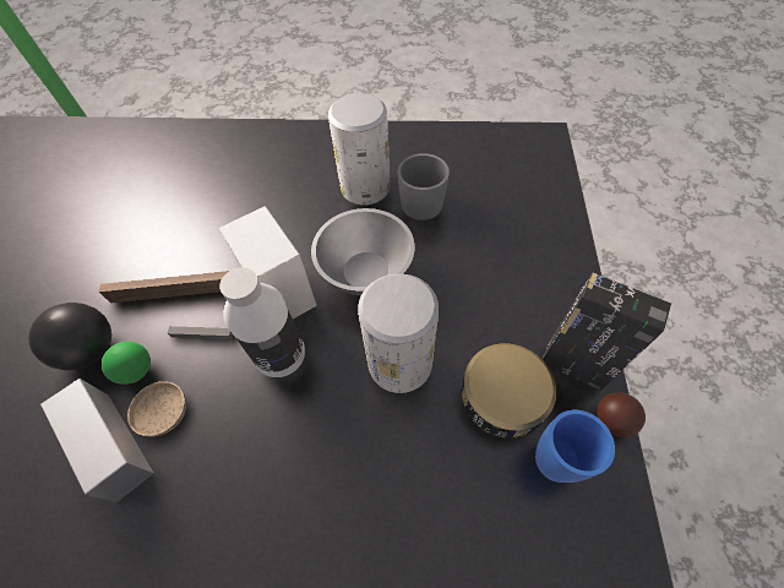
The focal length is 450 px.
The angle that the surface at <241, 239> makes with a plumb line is 90°.
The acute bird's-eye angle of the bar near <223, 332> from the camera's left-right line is 3°.
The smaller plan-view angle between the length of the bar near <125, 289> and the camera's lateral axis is 6°.
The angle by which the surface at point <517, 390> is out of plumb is 90°.
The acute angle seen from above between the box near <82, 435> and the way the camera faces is 40°.
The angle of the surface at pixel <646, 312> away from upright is 90°.
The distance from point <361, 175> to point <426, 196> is 3 inches.
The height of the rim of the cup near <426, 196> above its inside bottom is 2 inches.
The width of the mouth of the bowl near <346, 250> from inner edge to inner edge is 4 inches.
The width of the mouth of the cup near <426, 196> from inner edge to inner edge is 2 inches.
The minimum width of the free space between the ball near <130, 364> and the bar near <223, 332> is 1 inch.
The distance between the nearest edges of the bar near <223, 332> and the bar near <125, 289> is 2 inches.
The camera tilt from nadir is 32°.
